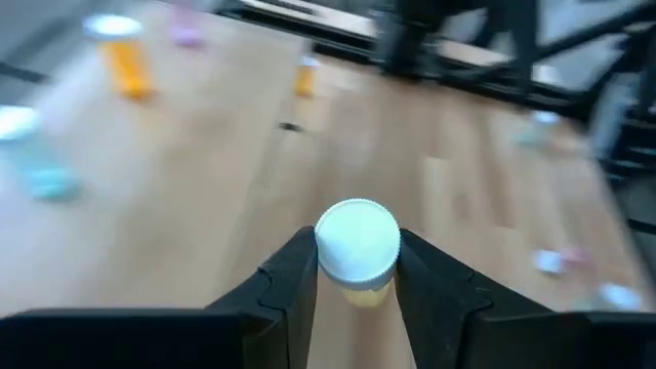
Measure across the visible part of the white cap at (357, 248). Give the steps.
True size ~ 2.7 cm
Edges: (357, 199), (357, 289)
Size in pixels = 289 - 199 = 90 px
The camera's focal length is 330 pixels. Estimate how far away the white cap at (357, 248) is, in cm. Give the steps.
Depth = focal length * true size / size in pixels = 330 * 2.7 / 90 = 9.9 cm
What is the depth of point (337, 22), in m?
0.707
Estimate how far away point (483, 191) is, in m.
0.499
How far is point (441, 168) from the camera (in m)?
0.512
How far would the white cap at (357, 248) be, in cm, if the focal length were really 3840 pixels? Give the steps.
Depth = focal length * true size / size in pixels = 3840 * 2.7 / 90 = 115.2 cm
